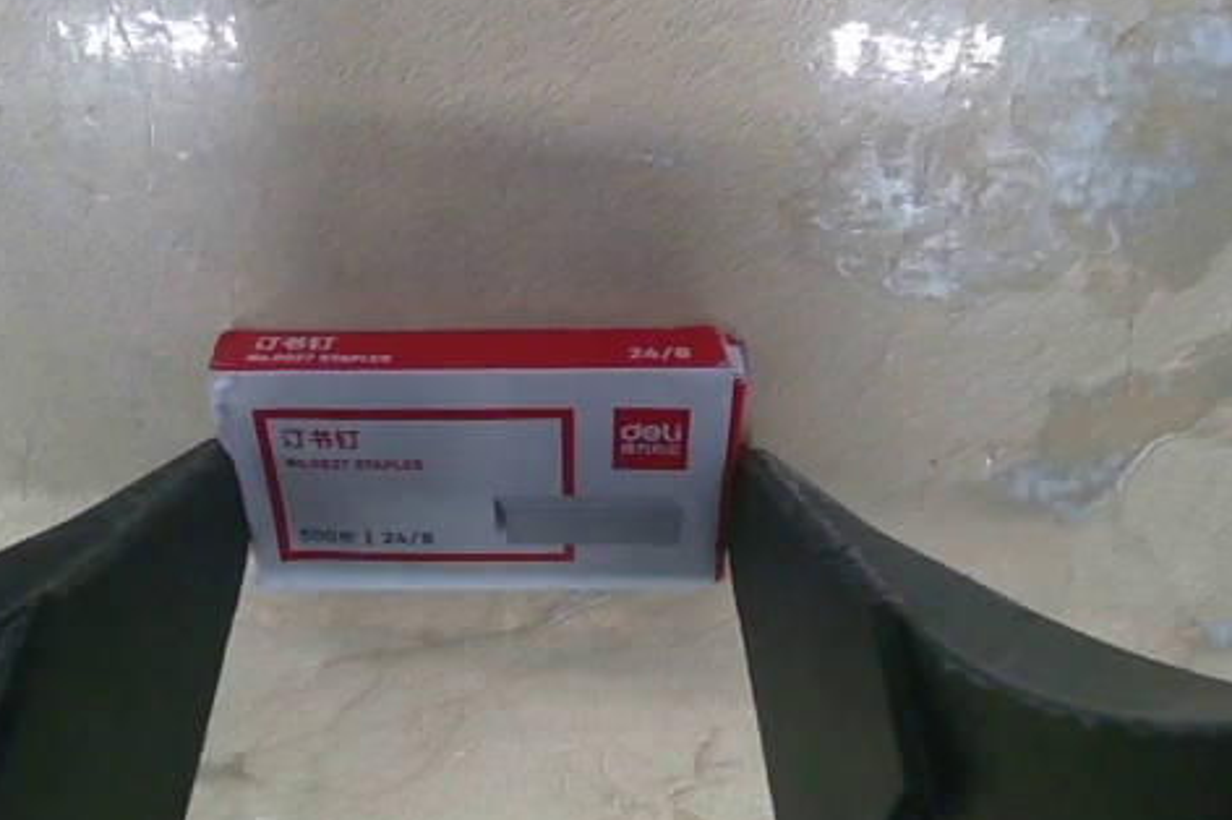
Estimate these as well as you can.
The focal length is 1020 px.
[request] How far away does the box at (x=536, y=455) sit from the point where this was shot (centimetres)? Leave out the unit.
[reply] 13.7
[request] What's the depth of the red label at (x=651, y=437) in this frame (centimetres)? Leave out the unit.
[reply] 13.6
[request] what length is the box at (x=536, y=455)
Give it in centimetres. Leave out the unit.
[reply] 6.8
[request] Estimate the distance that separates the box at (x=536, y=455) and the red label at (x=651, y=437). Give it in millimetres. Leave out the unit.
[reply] 16
